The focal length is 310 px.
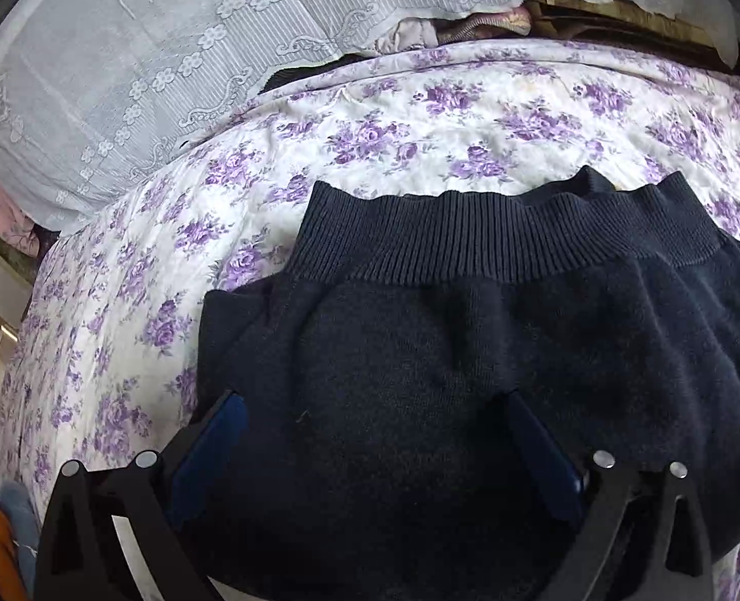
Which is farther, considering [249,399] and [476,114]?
[476,114]

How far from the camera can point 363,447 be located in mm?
115

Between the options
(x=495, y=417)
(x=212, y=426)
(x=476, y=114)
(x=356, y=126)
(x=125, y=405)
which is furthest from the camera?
(x=356, y=126)

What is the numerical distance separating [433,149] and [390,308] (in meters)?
0.159

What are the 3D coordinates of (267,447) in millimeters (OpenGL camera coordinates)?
(-47, -67, -127)

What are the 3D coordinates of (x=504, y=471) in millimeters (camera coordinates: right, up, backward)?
(49, -62, -93)

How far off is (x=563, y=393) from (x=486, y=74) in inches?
11.69

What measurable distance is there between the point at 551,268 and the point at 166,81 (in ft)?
2.045

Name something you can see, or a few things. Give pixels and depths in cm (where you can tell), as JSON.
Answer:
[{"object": "lace-trimmed pale cover", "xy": [148, 75]}, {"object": "dark navy knit garment", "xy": [480, 354], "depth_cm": 11.8}]

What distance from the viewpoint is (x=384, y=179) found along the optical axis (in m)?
0.231

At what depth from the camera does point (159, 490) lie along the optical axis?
0.056 m

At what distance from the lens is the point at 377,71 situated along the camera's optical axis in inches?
11.41

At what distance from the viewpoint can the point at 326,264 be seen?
167mm

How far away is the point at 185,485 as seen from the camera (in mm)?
63

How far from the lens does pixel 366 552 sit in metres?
0.090

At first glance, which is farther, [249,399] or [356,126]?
[356,126]

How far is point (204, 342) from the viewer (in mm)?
167

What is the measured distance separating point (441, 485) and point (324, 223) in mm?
140
